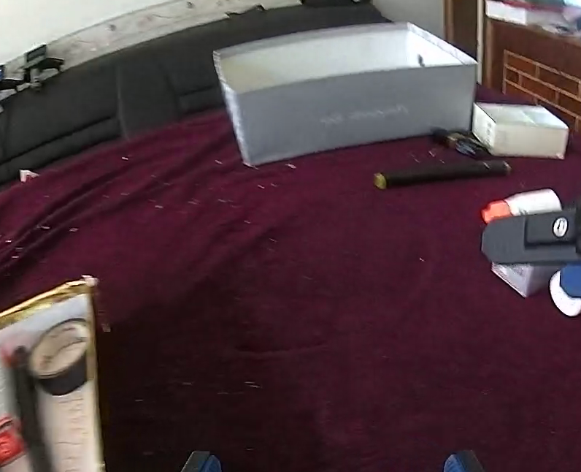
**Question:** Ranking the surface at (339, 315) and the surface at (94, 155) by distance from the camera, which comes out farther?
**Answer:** surface at (94, 155)

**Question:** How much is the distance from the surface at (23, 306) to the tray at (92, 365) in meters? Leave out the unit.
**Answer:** 0.115

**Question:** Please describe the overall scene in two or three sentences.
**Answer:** A surface covered in dark maroon fabric holds a large open grey box, a small pale box, a dark rod-shaped object and a few other small items. At the left edge, a gold-rimmed container holds a roll of dark tape and other objects. Black padded upholstery is visible in the background, and part of a dark grey device extends in from the right.

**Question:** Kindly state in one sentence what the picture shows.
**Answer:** The picture shows boxes and assorted small items arranged around the edges of a maroon cloth-covered surface, with black upholstery behind it.

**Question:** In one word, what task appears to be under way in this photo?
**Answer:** Unclear

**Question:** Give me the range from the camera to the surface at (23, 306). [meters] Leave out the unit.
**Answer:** 0.294

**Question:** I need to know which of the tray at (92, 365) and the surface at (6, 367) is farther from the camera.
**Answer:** surface at (6, 367)

